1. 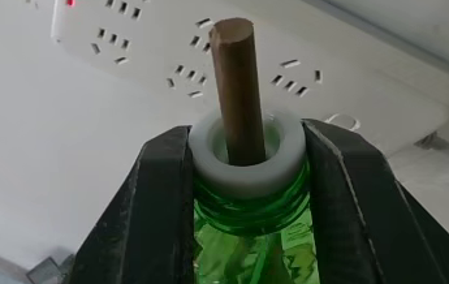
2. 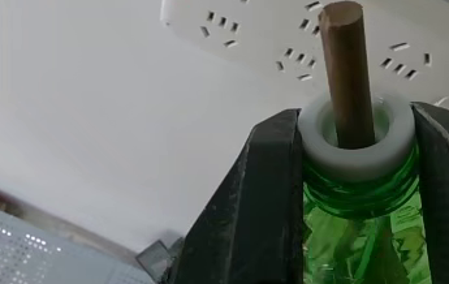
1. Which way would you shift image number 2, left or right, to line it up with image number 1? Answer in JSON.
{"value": "left"}
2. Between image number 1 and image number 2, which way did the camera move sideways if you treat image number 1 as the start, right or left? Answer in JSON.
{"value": "left"}
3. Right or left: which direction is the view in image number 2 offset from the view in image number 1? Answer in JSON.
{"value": "left"}
